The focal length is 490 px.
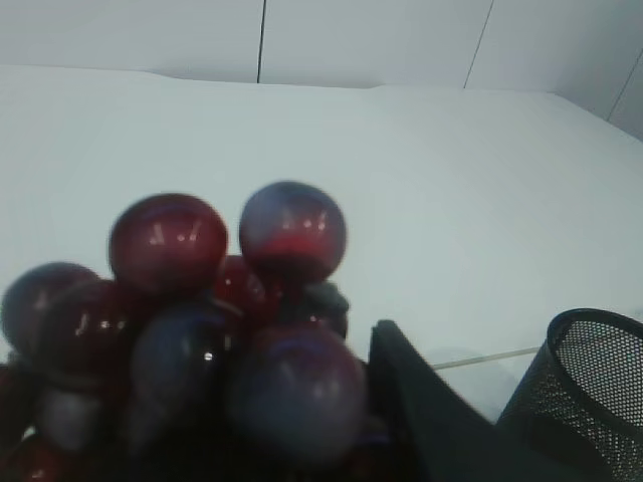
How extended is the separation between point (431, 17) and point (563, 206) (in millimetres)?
383

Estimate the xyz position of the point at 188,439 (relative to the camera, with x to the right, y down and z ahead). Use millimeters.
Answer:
(-19, 31, 72)

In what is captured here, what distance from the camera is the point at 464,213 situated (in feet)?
1.94

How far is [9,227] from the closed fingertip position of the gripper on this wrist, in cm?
40.4

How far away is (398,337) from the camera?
104 millimetres

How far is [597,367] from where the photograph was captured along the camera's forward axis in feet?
0.98

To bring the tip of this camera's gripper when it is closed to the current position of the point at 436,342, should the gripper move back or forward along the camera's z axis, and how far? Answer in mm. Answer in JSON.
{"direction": "forward", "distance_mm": 287}

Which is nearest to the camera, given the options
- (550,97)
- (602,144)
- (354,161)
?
(354,161)

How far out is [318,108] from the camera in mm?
783

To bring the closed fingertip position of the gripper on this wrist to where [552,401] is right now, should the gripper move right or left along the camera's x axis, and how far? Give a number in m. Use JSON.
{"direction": "right", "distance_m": 0.117}

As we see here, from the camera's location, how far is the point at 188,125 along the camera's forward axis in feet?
2.11

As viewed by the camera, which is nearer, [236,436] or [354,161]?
[236,436]

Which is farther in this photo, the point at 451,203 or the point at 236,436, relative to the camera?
the point at 451,203

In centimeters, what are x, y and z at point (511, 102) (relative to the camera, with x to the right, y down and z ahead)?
(37.9, -24.4, 99.3)

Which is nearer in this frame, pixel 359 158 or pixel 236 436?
pixel 236 436

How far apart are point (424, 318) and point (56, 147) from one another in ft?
1.40

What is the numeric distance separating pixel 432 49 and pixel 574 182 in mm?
324

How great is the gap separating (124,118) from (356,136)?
1.024ft

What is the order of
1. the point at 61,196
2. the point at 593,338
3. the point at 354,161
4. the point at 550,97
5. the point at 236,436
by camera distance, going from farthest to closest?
the point at 550,97, the point at 354,161, the point at 61,196, the point at 593,338, the point at 236,436

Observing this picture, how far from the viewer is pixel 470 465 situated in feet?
0.21

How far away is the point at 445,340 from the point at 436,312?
0.03 metres

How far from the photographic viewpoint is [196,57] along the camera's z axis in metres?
0.74

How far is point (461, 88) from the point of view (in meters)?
0.93

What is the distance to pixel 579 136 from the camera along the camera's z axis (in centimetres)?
90.2

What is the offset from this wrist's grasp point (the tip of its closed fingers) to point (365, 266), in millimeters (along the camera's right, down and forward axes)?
(39, 8, 351)

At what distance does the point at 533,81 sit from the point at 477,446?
1.02 m

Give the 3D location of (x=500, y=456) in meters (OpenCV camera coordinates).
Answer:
(0.024, 0.031, 0.067)
